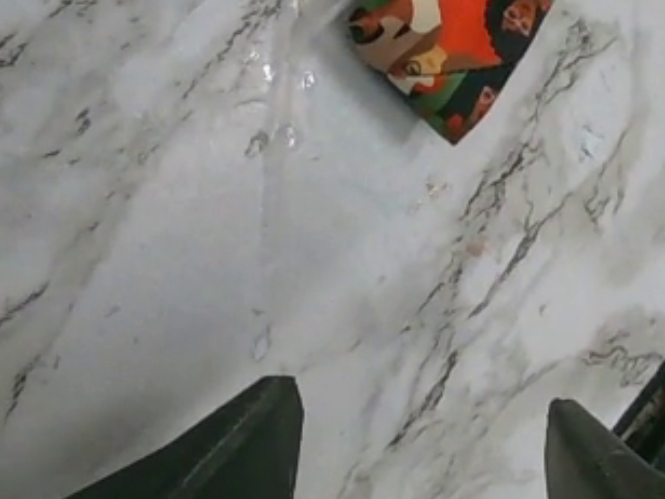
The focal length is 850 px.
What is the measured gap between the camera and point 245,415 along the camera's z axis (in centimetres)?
12.7

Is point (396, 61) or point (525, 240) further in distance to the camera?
point (525, 240)

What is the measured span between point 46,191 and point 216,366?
0.165ft

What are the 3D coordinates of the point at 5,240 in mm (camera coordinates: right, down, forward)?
(-58, -1, 160)

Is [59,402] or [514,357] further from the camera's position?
[514,357]

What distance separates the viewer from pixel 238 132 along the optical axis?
181mm

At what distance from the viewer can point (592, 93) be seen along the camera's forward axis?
236 mm

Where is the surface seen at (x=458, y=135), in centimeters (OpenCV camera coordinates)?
(2.9, -2.6, 19.3)

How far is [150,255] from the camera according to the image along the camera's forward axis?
0.573 feet

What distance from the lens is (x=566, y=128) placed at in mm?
232

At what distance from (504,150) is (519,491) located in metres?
0.102

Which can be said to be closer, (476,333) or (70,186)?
(70,186)

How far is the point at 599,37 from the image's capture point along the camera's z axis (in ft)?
0.767

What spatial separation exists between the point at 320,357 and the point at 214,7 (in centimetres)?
8.0

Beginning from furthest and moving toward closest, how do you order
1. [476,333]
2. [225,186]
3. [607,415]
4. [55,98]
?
[607,415] → [476,333] → [225,186] → [55,98]

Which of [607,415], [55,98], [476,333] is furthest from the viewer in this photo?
[607,415]

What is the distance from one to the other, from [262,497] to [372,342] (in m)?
0.091

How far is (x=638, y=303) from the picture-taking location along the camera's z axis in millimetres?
263

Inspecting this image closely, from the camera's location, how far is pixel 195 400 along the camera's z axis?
0.185m

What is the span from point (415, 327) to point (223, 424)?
3.88 inches

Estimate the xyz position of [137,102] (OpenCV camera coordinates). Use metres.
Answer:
(-0.037, -0.028, 0.169)

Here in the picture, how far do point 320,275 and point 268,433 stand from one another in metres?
0.075

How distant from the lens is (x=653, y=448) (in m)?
0.281
